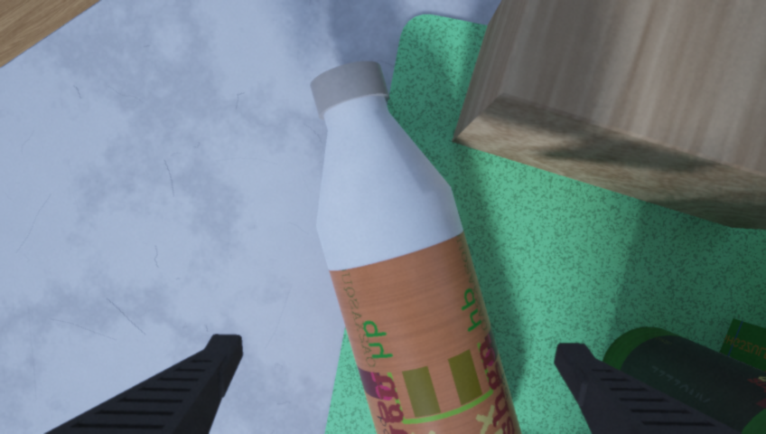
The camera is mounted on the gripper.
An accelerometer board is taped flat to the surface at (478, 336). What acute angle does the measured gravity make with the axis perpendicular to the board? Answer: Approx. 45°.
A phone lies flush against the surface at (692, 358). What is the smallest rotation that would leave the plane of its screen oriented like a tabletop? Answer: Approx. 90°.
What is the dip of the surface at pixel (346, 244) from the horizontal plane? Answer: Approx. 35°.
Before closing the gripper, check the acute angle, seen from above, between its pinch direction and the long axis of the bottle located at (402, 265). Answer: Approx. 72°.
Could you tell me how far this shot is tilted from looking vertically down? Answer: Approx. 1°.
